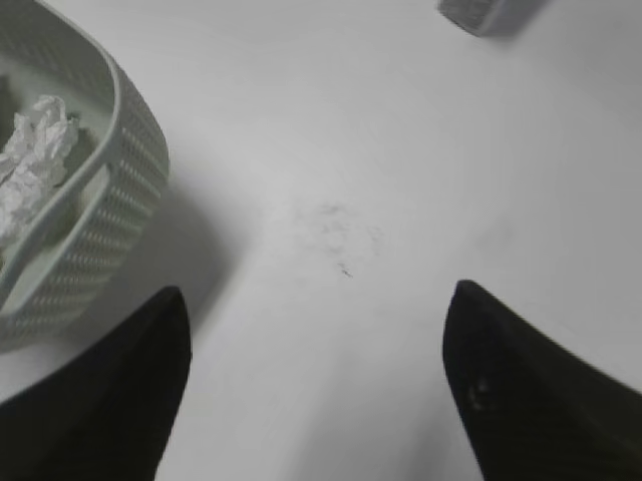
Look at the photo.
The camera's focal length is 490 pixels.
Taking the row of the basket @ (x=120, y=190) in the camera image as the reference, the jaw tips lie below it.
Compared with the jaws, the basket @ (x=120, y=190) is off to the left.
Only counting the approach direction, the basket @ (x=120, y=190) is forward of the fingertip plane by 8.5 centimeters.
